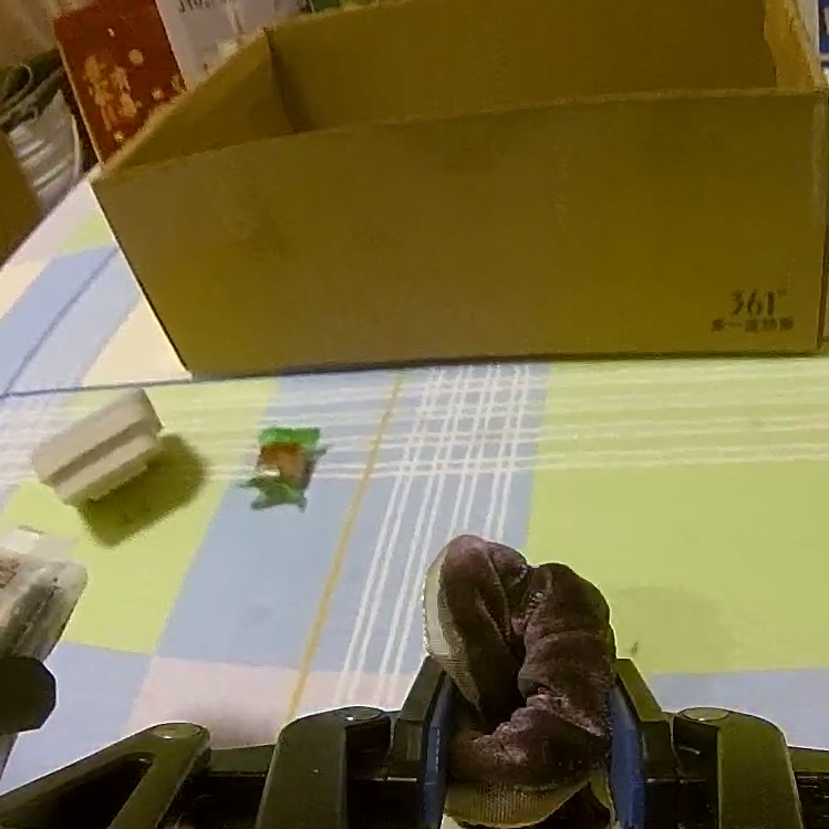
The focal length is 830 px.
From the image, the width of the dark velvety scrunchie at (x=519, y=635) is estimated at 2.5 cm.
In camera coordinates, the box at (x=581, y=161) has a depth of 31.0 cm.
